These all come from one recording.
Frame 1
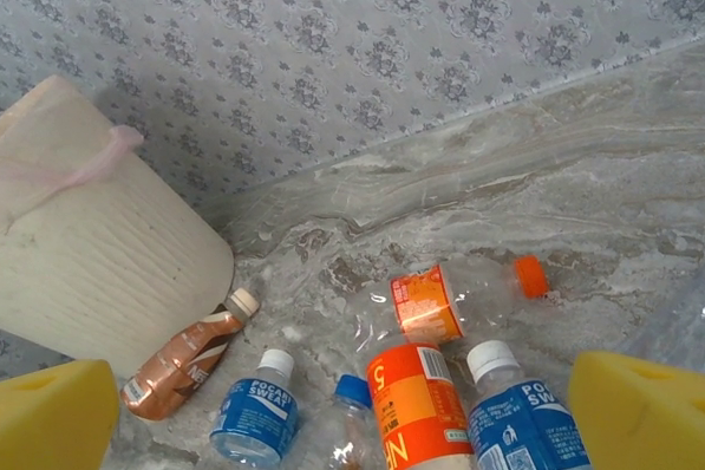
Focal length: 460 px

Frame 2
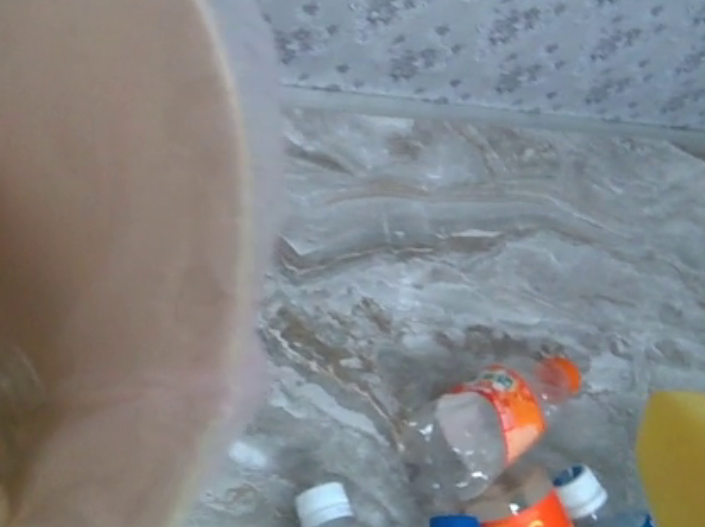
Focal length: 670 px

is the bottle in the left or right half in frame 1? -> right
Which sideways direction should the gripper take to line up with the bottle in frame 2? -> right
